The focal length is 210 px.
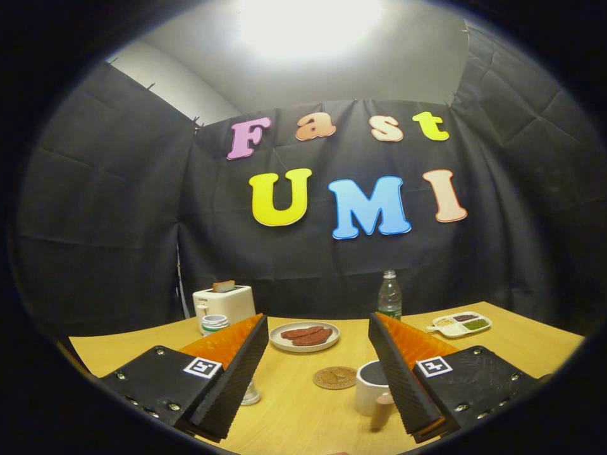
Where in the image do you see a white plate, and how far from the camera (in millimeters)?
[304,336], 483 millimeters

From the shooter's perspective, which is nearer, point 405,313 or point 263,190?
point 405,313

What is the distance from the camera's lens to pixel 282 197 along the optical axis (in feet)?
3.19

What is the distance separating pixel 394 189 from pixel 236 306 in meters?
0.82

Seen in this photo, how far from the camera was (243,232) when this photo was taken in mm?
958

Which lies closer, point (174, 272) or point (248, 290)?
point (248, 290)

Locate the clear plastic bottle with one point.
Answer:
(389, 296)

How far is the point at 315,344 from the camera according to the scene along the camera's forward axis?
428mm

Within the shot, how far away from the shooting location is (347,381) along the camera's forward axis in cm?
24.6

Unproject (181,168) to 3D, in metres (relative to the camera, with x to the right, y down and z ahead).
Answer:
(-0.740, -0.409, 1.045)

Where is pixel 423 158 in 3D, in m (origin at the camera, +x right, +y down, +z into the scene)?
(0.582, -0.404, 0.852)

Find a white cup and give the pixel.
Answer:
(372, 387)

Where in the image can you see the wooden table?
(506, 338)

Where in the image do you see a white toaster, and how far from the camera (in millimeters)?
(224,302), 485 millimeters

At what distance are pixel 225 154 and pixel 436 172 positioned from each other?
1149 mm

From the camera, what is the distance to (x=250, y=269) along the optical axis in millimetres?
910

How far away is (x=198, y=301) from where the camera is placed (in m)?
0.49

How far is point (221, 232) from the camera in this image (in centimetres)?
96.9

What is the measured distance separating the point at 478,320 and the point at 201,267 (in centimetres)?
116.3

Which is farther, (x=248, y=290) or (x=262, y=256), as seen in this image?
(x=262, y=256)

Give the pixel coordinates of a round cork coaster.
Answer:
[335, 378]

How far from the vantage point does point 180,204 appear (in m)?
1.04

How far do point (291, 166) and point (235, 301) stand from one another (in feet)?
2.53
